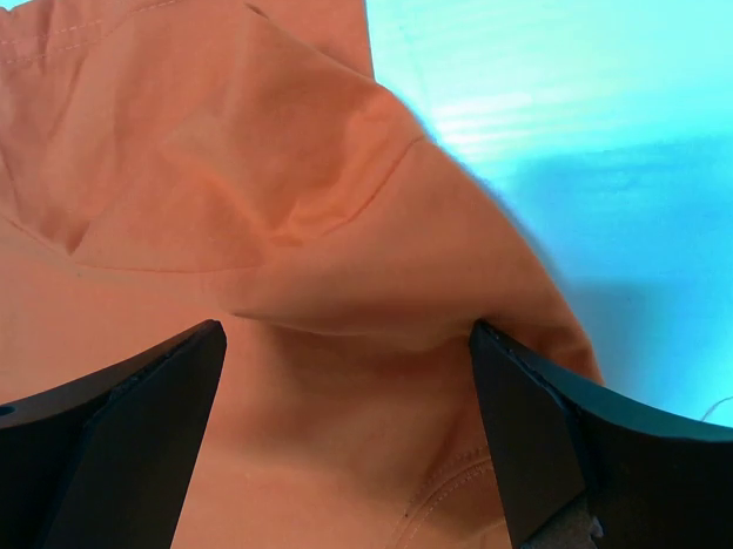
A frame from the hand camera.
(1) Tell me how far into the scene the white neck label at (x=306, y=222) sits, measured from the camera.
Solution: white neck label not visible
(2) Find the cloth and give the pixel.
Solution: (x=260, y=147)
